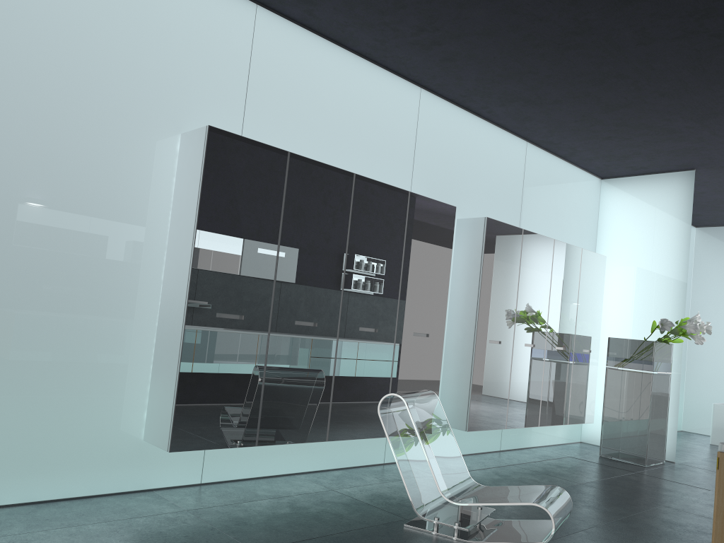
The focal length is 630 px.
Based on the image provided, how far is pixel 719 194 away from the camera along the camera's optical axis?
30.5ft

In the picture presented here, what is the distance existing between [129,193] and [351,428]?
8.39 feet

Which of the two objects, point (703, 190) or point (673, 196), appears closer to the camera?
point (673, 196)

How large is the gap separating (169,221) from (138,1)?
4.98ft

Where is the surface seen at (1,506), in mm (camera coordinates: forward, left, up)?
(3807, 2192, -1345)

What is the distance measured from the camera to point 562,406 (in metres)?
7.66

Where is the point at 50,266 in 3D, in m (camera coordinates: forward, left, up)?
(3.98, 1.98, 0.12)

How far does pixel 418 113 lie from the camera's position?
6.33m

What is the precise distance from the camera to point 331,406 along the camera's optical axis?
5.10 m

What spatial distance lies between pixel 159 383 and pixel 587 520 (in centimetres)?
340

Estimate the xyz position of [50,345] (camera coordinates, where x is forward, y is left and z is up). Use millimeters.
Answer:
(3988, 1981, -383)

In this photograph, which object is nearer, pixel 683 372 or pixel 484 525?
pixel 484 525

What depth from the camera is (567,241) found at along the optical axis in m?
8.44

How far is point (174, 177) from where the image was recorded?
4539 mm

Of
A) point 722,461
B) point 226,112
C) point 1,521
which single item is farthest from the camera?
point 226,112

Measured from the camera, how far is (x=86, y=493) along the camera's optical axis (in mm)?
4163

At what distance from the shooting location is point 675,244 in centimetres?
822

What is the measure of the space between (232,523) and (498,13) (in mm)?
4108

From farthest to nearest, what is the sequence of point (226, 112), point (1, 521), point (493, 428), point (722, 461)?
point (493, 428) → point (226, 112) → point (1, 521) → point (722, 461)

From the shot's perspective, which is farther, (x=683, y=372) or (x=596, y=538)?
(x=683, y=372)

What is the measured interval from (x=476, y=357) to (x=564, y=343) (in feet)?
5.89

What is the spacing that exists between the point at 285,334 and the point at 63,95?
2.20 meters

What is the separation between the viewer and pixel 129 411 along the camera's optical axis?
14.3 ft
